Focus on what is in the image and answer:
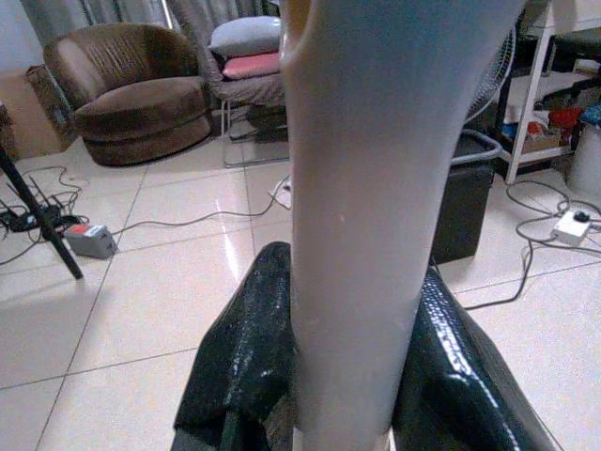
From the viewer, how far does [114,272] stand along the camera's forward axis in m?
1.249

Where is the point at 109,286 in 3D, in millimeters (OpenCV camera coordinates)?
(-616, 190, 1201)

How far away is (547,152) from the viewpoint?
1395 mm

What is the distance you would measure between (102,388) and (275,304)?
1041 mm

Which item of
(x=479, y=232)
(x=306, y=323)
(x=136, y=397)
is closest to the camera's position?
(x=306, y=323)

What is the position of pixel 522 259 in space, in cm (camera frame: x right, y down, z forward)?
(63.6, 9.8, 110.2)

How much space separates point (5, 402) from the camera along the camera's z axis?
90.7 cm

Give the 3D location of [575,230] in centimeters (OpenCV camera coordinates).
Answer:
(81.0, 1.4, 113.0)

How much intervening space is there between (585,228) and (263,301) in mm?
1364

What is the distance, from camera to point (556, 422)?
2.480 feet

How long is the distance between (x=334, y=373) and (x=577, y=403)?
97.1 cm

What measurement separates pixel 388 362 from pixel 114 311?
1.210 metres

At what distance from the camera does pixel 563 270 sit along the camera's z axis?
1.056 m

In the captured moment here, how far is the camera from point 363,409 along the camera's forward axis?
0.066 m

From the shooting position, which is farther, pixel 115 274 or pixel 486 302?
pixel 115 274

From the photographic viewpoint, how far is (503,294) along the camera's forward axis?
100.9 cm

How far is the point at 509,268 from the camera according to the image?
108.1 centimetres

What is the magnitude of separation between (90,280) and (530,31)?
5.287ft

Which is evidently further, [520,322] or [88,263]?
[88,263]

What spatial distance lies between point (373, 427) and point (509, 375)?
26 millimetres

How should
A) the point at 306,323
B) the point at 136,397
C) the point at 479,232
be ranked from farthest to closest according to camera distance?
1. the point at 479,232
2. the point at 136,397
3. the point at 306,323

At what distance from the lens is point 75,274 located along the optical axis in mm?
1228
